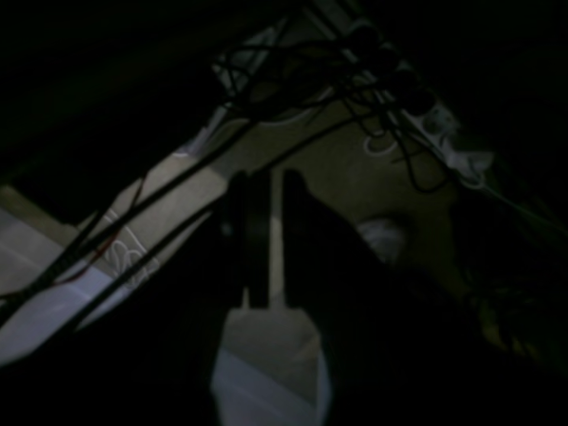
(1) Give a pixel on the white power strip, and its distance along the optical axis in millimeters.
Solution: 449,136, 478 mm
